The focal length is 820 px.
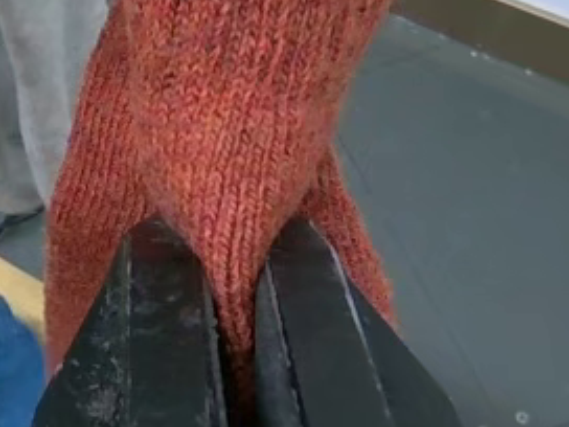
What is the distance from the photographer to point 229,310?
0.076m

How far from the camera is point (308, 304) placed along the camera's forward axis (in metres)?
0.072

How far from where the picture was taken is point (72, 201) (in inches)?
4.36

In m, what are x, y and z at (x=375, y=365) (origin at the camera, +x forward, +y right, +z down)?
(0.070, 0.007, 0.012)

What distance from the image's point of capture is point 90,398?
6.5 centimetres

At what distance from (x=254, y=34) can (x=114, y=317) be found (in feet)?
0.093

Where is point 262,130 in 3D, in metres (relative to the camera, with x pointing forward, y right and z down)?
(0.077, -0.002, -0.008)

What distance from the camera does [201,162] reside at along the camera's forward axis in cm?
7.8

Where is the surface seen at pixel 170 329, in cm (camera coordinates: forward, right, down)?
(6.8, -1.0, 1.0)

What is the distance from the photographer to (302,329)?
0.070m

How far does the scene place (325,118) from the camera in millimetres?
82

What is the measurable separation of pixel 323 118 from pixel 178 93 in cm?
1.4

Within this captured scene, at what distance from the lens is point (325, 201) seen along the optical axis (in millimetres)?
100

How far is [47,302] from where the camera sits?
120mm
